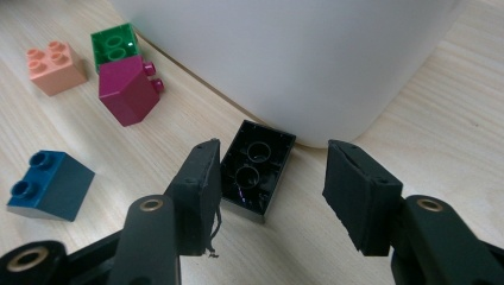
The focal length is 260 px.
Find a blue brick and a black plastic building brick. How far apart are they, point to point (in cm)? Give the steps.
Blue brick: at (49, 192), depth ≈ 13.3 cm
Black plastic building brick: at (252, 164), depth ≈ 13.9 cm
Offset in the image plane ≈ 10.7 cm
Depth offset = 13.9 - 13.3 = 0.6 cm
Straight-line distance = √(offset in the image plane² + depth offset²) = √(10.7² + 0.6²) = 10.7 cm
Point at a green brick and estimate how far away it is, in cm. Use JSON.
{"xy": [114, 40], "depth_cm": 20.3}
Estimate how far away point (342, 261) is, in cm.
13.1
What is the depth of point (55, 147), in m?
0.178
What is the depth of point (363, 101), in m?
0.112
